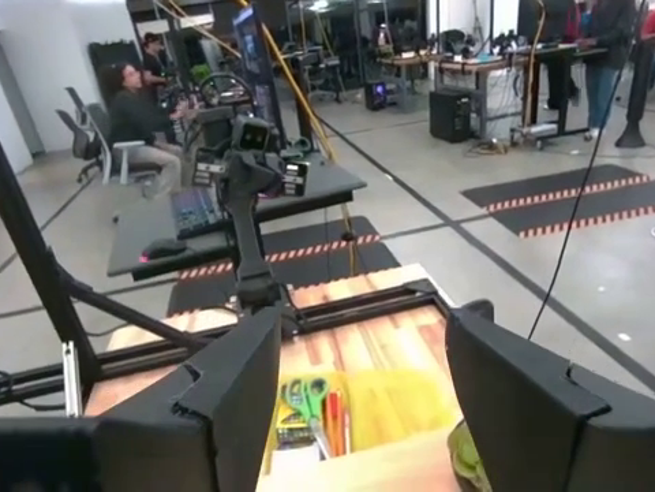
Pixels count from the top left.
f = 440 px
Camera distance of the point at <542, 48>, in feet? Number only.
14.6
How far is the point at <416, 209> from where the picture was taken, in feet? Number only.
12.0
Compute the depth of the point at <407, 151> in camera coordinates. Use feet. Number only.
17.1
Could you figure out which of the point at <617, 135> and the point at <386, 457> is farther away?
point at <617, 135>
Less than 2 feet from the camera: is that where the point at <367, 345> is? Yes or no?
No
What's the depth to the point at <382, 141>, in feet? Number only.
18.8
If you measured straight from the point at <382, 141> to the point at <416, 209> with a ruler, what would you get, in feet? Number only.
7.6
